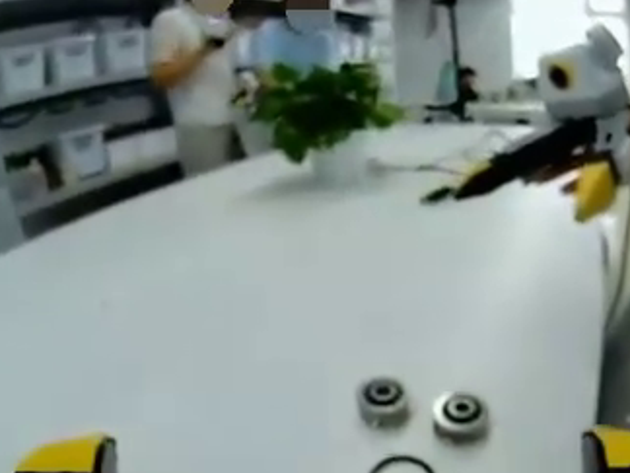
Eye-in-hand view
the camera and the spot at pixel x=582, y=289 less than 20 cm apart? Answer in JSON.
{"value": false}
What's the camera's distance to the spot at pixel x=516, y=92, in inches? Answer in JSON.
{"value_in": 161.0}
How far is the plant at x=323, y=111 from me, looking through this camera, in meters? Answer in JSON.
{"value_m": 0.905}
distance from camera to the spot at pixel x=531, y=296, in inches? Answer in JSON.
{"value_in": 16.8}
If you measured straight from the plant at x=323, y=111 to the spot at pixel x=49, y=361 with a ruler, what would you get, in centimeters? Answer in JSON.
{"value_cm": 73.6}
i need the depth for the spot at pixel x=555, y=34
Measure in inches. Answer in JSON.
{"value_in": 157.2}
